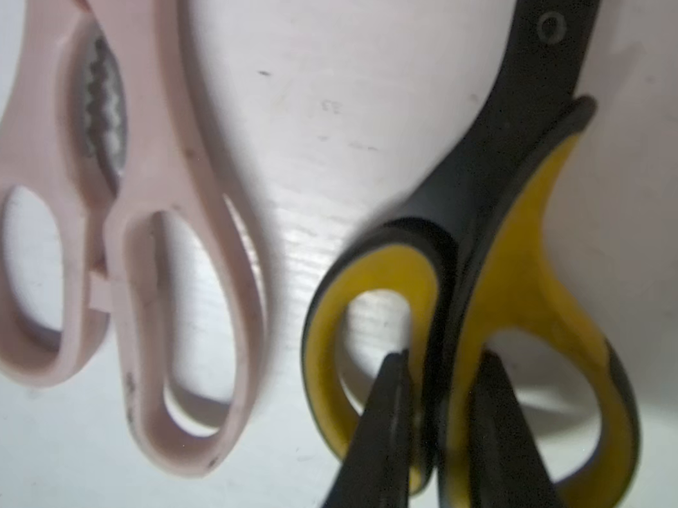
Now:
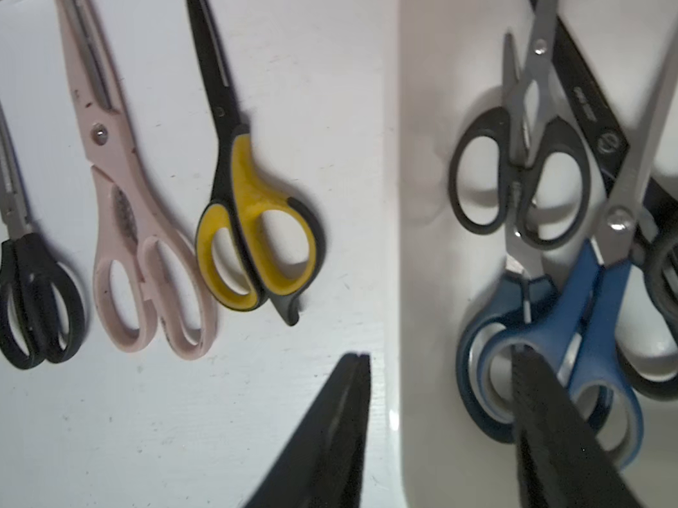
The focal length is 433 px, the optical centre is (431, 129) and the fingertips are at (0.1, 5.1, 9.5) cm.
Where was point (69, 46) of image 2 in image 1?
out of view
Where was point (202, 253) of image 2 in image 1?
[319, 322]
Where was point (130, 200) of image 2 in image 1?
[126, 79]
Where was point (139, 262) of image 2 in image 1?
[107, 234]
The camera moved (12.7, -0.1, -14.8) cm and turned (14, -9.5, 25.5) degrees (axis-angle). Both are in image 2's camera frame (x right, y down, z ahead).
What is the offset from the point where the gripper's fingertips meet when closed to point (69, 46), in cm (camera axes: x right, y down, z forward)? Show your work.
In image 1: out of view, so can't triangulate
Depth by eye ≈ 23.7 cm
Right of the camera ≈ -19.8 cm
Down from the camera ≈ -4.2 cm
From the fingertips = (right, down, depth) - fingertips = (-19.8, -4.2, 23.7) - (0.1, 5.1, 9.5) = (-19.9, -9.3, 14.2) cm
If I closed now, would that point be between the fingertips? no
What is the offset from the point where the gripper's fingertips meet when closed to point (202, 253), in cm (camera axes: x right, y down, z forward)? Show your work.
In image 1: (319, 322)
Lens distortion: small
With the camera's turn undone = (319, 322) rotated by (-14, 9.5, -25.5) degrees = (512, 480)
Disparity in x = 512 - 202 = 310 px
Pixels from centre = 512 - 431 = 81 px
Depth = (focal length × move right - pixels from centre × move ahead) / disparity = (433 × 12.7 - 81 × (-14.8)) / 310 = (5499.1 - (-1198.8)) / 310 = 6697.9 / 310 = 21.6 cm
Right of the camera ≈ -11.4 cm
Down from the camera ≈ 5.8 cm
From the fingertips = (right, down, depth) - fingertips = (-11.4, 5.8, 21.6) - (0.1, 5.1, 9.5) = (-11.5, 0.7, 12.1) cm
If I closed now, would that point be between the fingertips? no
